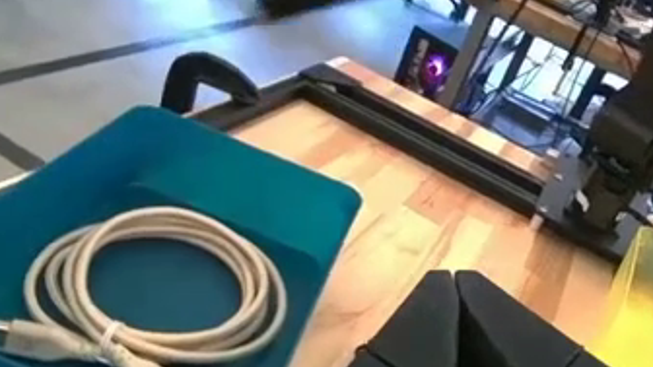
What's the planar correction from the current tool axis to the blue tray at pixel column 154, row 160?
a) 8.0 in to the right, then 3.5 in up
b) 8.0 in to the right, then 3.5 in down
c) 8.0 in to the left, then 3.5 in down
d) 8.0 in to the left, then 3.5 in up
c)
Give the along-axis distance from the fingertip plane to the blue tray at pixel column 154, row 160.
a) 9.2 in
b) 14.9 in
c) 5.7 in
b)
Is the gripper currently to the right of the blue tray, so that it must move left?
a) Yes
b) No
a)
